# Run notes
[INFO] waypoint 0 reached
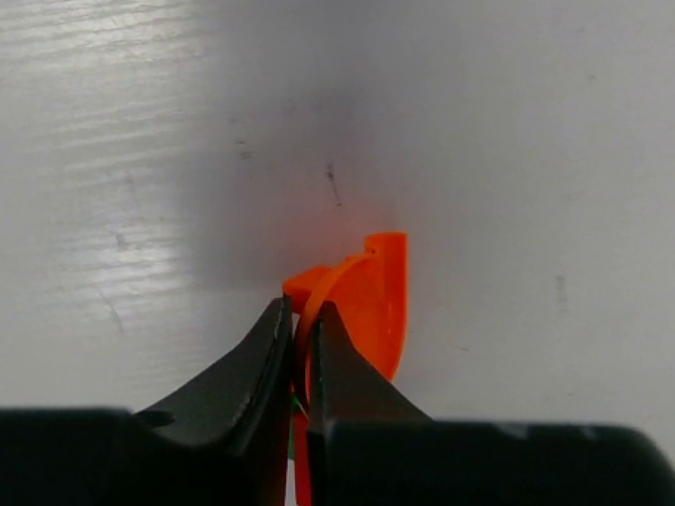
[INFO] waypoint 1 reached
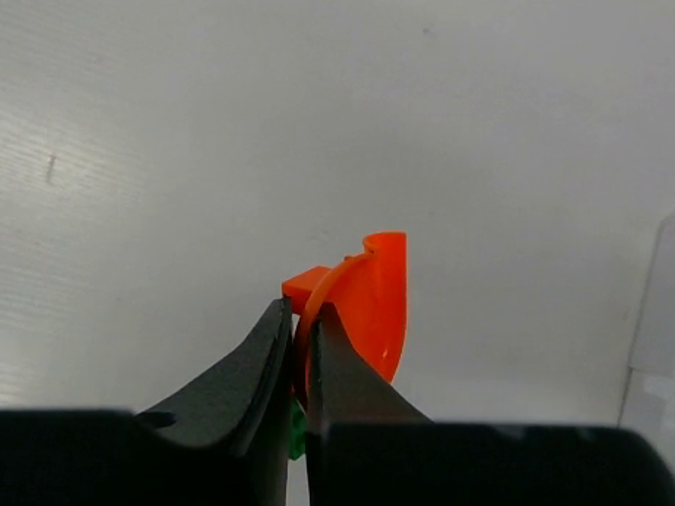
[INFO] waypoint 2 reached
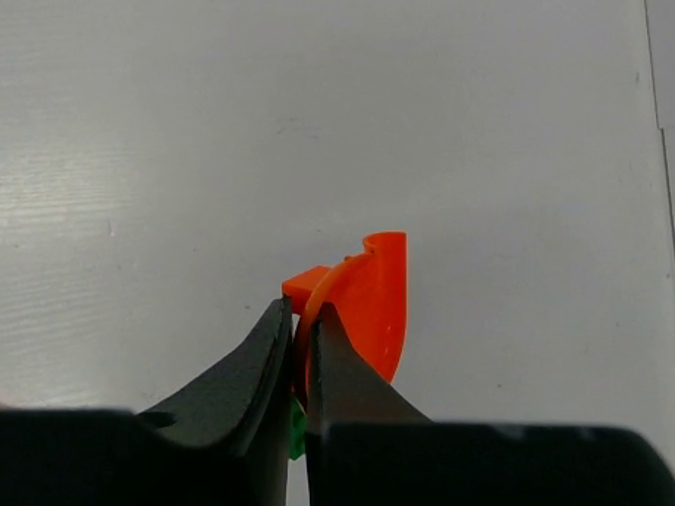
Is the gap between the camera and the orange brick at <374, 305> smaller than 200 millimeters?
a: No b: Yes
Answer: b: Yes
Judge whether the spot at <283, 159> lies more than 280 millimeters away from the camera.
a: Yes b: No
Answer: a: Yes
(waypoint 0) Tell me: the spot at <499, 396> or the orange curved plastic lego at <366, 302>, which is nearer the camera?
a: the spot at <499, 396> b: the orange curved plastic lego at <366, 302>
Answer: b: the orange curved plastic lego at <366, 302>
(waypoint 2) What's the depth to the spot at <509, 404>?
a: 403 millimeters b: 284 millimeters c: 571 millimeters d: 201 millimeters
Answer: a: 403 millimeters
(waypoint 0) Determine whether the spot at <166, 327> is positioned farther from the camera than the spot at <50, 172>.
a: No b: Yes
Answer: b: Yes
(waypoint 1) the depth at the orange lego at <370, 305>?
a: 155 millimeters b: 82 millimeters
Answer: a: 155 millimeters
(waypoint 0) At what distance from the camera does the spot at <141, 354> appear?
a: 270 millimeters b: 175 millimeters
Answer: b: 175 millimeters
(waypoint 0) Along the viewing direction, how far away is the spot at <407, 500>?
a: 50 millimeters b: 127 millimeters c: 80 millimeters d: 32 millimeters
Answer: d: 32 millimeters
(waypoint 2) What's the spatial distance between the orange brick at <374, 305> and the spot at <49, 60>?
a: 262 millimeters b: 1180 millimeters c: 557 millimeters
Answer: a: 262 millimeters
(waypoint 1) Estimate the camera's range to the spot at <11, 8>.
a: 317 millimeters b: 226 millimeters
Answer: a: 317 millimeters
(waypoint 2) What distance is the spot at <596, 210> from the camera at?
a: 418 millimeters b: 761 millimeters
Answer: a: 418 millimeters
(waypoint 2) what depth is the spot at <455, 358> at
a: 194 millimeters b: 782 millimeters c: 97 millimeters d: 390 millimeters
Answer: d: 390 millimeters
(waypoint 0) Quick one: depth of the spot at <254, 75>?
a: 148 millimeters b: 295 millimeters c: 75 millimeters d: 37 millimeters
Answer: a: 148 millimeters
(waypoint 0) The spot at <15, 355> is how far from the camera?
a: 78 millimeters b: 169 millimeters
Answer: b: 169 millimeters
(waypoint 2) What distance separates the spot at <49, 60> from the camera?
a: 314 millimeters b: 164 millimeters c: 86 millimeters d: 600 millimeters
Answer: a: 314 millimeters
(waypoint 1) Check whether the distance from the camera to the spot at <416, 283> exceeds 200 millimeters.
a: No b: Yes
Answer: b: Yes
